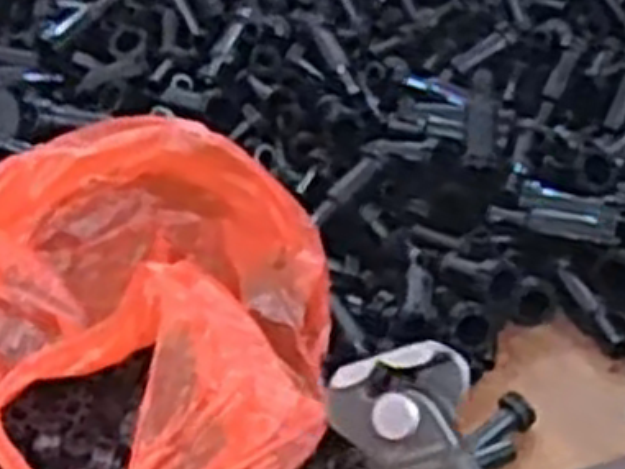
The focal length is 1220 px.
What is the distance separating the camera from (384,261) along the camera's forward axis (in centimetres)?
62.8

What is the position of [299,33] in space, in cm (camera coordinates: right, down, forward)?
(-0.7, -12.1, 74.3)

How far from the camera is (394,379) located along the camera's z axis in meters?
0.267

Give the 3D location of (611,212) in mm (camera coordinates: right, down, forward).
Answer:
(150, -11, 601)

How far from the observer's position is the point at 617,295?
1.921 ft

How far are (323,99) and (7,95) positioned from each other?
17.9cm

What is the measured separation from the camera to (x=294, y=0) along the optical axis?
770mm

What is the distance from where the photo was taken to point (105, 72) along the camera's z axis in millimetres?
744

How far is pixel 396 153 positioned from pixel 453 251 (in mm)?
66

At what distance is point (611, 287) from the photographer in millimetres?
587

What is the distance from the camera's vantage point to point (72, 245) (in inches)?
22.57

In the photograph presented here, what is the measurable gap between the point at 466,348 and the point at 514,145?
14.4cm

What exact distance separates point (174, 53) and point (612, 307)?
1.012 ft

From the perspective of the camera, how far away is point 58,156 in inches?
21.82

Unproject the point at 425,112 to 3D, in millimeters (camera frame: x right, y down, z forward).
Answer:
(64, -68, 678)

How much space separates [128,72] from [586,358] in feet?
1.071

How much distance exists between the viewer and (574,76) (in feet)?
2.457

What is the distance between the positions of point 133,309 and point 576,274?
0.733 ft

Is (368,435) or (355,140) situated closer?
(368,435)
